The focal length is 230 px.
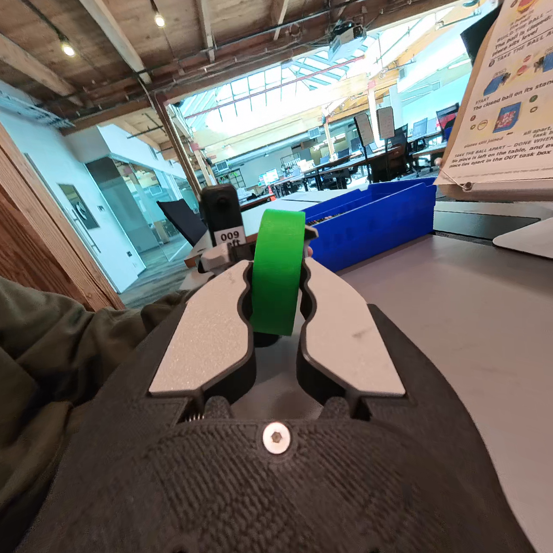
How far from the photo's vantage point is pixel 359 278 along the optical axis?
392 millimetres

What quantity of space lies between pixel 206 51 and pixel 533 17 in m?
5.010

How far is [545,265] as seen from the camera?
275 millimetres

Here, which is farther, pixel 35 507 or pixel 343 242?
pixel 343 242

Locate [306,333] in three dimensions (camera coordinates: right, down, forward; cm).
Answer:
(1.0, 2.0, 8.0)

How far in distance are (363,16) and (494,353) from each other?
257.94 inches

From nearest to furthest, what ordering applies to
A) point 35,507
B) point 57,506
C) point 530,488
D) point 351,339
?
point 57,506 < point 351,339 < point 530,488 < point 35,507

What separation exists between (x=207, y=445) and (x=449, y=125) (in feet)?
16.438

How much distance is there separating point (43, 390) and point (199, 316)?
1.198 feet

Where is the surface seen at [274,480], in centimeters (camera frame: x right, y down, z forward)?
(0.0, 3.9, 4.4)

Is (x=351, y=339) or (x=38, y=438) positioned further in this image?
(x=38, y=438)

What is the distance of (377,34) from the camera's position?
4.990 meters

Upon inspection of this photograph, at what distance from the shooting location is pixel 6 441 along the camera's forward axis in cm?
24.2

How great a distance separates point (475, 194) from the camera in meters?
0.296

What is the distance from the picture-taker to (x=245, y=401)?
0.787 ft

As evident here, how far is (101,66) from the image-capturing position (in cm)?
374.9

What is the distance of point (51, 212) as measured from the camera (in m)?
0.759

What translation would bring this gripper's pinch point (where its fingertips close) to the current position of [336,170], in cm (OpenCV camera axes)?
(91.0, -160.0, 338.9)

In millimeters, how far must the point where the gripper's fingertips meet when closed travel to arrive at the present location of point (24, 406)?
355

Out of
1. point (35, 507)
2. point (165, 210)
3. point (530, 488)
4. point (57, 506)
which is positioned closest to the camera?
point (57, 506)

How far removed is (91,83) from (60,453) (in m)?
5.905

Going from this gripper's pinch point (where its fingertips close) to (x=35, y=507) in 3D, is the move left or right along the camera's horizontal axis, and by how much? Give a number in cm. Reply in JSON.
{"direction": "left", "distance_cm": 20.7}

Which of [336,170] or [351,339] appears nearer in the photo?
[351,339]

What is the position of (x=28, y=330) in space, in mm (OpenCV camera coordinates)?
(-324, 70, 303)

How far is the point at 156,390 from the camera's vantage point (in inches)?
2.48

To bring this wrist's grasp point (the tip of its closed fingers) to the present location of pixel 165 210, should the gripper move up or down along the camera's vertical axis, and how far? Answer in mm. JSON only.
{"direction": "up", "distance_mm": 351}

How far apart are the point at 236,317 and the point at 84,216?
5267mm
